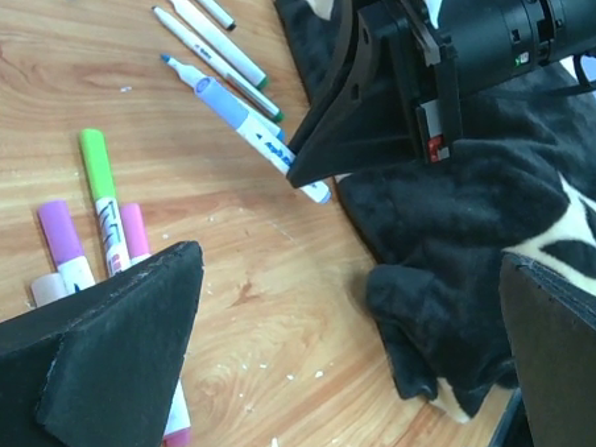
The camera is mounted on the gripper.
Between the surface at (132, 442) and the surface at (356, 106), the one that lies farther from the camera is the surface at (356, 106).
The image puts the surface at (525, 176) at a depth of 37.1 centimetres.
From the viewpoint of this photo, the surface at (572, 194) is 37.4 centimetres away.
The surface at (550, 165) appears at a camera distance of 38.7 centimetres.
